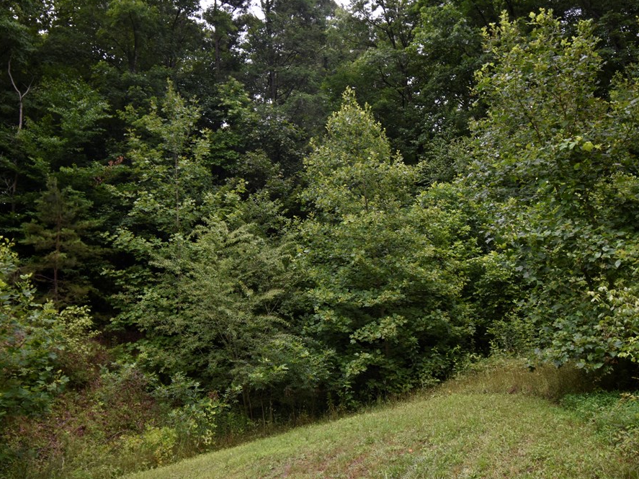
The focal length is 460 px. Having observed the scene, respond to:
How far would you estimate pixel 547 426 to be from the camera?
549 cm

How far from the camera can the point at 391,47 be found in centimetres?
2455

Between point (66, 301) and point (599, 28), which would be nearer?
point (66, 301)

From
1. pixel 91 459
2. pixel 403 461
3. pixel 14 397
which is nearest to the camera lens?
pixel 403 461

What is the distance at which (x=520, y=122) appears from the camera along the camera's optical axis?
305 inches

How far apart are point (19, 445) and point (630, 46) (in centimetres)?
2257

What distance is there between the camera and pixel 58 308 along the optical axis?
12.8 meters

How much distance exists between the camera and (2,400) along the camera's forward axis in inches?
270

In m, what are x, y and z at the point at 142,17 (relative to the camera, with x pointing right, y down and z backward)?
(-7.84, -9.83, -20.56)

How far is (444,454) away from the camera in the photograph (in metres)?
5.22

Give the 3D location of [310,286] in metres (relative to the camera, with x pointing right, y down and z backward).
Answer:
(-0.25, 1.29, -12.72)

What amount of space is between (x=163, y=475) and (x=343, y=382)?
4312 mm

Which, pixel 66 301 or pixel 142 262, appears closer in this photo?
pixel 66 301

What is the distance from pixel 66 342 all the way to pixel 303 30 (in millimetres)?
24960

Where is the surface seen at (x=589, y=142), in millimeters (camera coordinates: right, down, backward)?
(3383, -1208, -5674)

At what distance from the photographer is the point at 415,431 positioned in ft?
20.4

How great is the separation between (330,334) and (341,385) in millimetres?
1382

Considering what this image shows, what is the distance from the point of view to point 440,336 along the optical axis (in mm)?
11269

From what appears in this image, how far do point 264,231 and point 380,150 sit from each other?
4.56 metres

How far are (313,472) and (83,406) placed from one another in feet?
23.5

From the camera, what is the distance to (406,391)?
10093 mm

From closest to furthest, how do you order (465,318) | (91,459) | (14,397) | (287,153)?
(14,397), (91,459), (465,318), (287,153)

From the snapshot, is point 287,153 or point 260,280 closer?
point 260,280
